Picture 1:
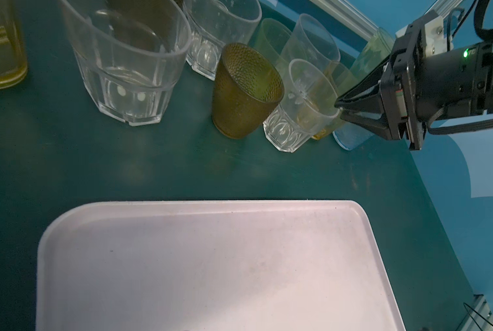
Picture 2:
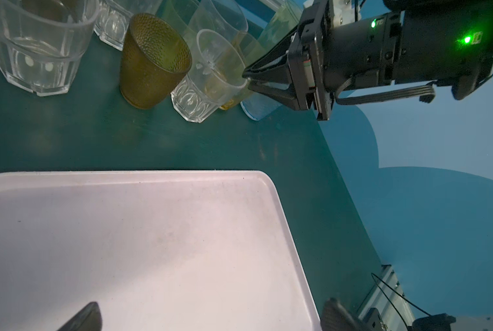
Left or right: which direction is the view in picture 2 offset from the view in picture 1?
right
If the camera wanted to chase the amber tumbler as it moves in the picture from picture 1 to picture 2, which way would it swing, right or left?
left
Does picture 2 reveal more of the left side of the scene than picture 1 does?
no
